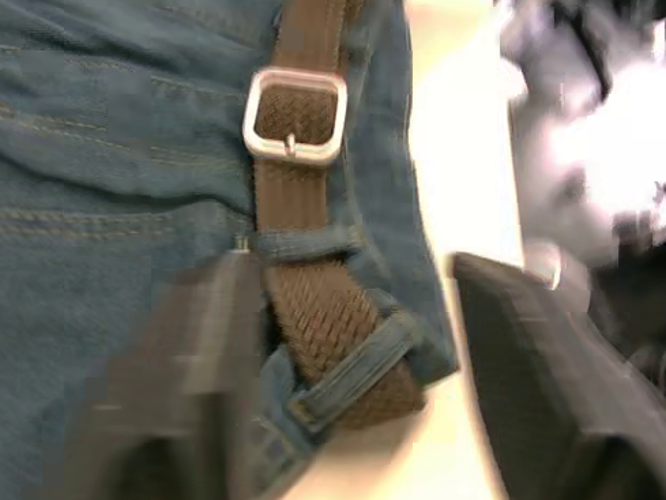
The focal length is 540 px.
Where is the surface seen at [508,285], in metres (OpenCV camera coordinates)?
(0.026, 0.005, 0.080)

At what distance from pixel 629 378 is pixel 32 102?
23.1 cm

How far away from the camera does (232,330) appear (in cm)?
7.0

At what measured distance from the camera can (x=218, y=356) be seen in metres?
0.06

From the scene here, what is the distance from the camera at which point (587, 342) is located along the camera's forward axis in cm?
6.8

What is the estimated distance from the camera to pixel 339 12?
10.96 inches

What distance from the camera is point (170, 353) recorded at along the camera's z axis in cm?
6.4

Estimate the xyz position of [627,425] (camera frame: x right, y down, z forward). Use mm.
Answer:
(32, 19, 58)

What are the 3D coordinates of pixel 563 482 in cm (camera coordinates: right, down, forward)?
(2.7, 2.7, 6.3)

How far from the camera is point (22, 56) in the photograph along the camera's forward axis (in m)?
0.23

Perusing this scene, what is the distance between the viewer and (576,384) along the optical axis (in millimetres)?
62

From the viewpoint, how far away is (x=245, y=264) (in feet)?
0.28

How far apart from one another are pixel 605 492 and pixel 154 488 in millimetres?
49

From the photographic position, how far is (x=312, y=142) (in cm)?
22.4
